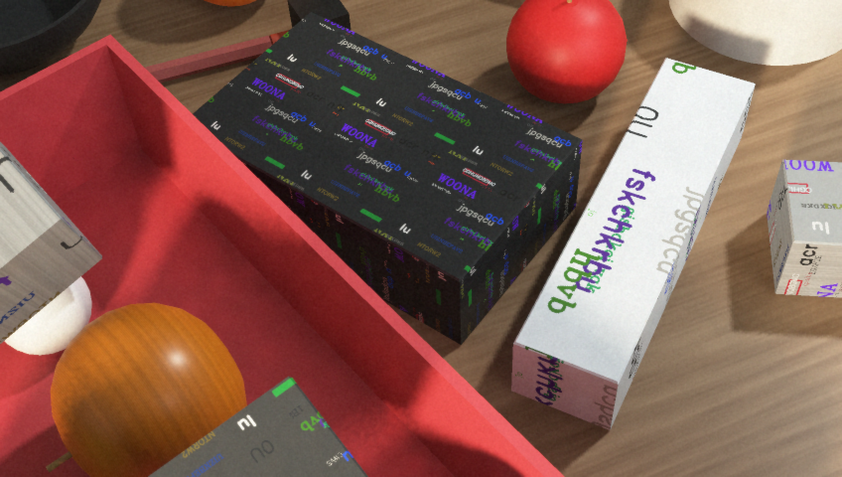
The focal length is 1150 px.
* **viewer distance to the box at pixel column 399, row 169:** 20.3 in
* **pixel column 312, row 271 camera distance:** 18.7 in
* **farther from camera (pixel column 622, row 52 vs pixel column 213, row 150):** pixel column 622, row 52
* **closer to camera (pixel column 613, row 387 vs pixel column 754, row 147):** pixel column 613, row 387
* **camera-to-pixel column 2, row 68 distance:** 23.8 in
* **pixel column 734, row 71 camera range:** 24.3 in
